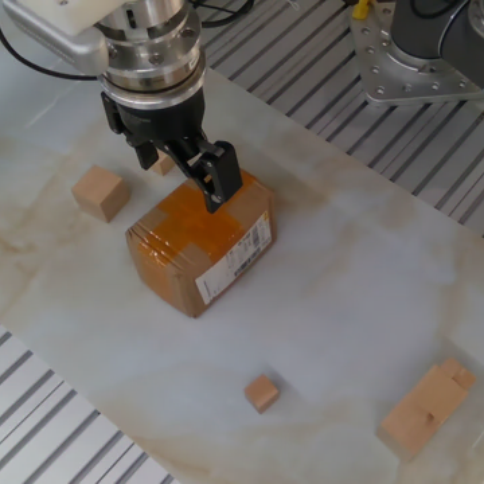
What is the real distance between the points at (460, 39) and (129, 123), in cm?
56.0
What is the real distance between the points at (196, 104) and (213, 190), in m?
0.09
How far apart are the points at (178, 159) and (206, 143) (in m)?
0.04
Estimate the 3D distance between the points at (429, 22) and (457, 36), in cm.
5.2
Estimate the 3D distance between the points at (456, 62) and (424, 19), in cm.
8.0
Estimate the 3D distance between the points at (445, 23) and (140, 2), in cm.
59.9
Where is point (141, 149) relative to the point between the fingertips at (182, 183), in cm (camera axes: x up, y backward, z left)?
3.3, 1.6, 3.8
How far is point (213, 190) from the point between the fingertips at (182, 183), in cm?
7.3
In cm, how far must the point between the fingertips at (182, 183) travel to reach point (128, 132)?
7.4
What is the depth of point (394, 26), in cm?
99.3
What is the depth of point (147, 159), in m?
0.65
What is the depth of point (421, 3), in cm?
91.0
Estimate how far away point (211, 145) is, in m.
0.55
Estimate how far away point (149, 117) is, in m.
0.51
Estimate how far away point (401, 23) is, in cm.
96.7
